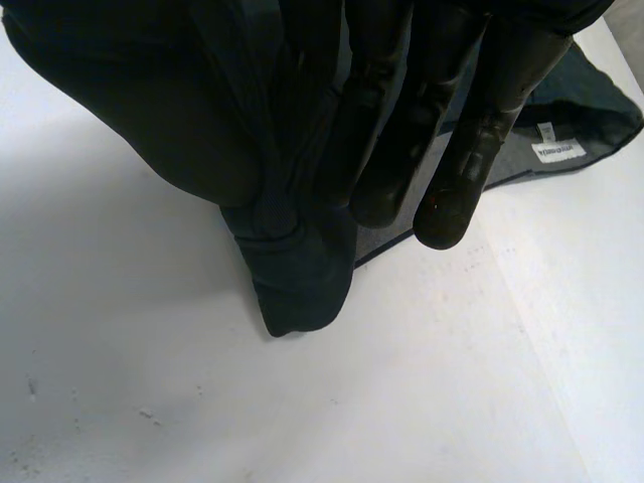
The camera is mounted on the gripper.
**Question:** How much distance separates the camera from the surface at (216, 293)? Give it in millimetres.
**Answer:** Approximately 141 millimetres

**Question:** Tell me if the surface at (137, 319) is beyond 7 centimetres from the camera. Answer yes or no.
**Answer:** Yes

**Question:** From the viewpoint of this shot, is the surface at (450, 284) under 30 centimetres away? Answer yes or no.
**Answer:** Yes

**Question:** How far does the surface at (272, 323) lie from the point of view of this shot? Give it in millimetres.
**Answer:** Approximately 144 millimetres

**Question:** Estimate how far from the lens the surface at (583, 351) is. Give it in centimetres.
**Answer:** Approximately 26.2 centimetres

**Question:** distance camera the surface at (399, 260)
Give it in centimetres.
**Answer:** Approximately 19.5 centimetres

